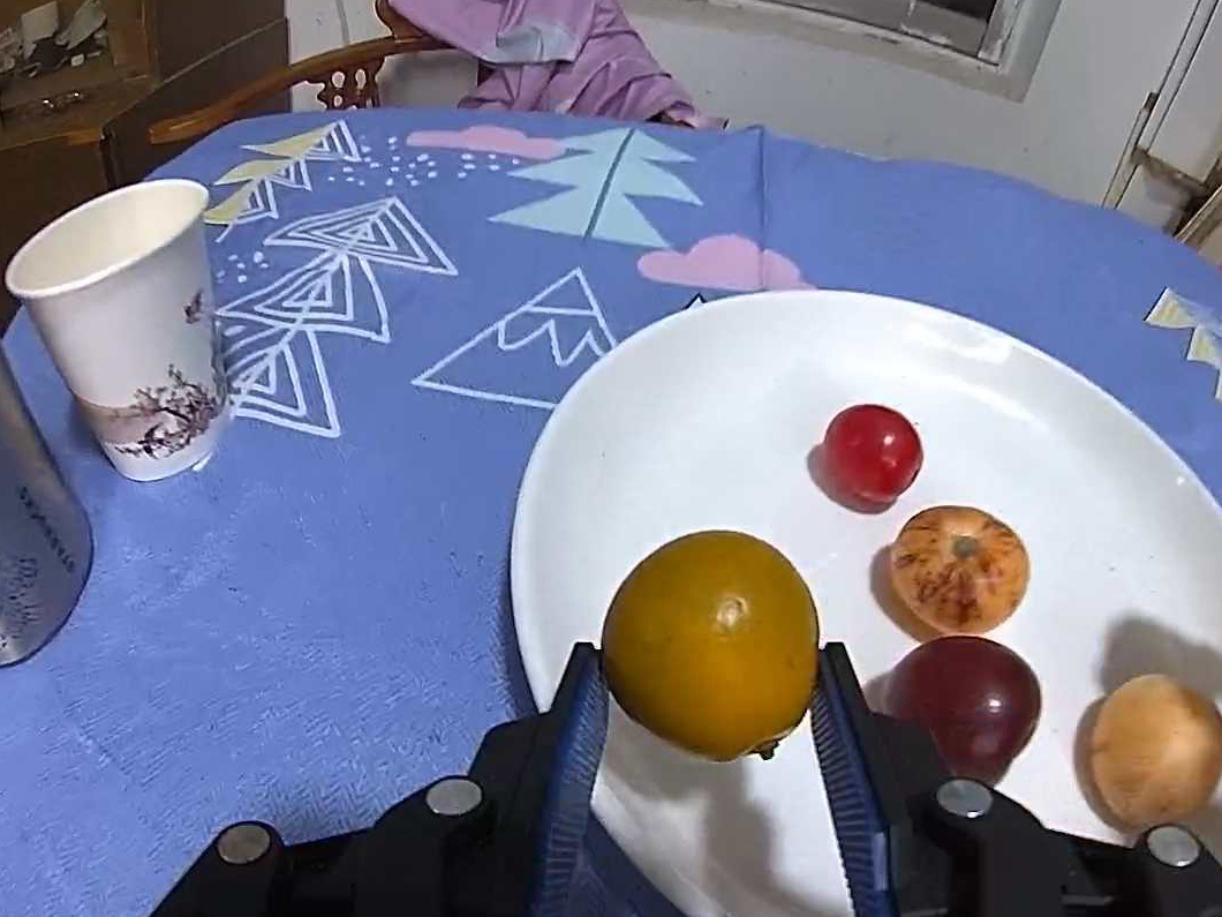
Input: I need the width of the red tomato seen at (874, 451). Give it in centimetres. Say it as you would aloud.
Output: three centimetres
Input: Estimate how far from the lens the paper cup seen at (112, 279) is. Give it in centimetres. Say it as you would aloud.
Output: thirteen centimetres
Input: Is the tan round fruit seen at (957, 560) farther from the camera than the white plate seen at (688, 430), or is it the other way around?
Output: the white plate
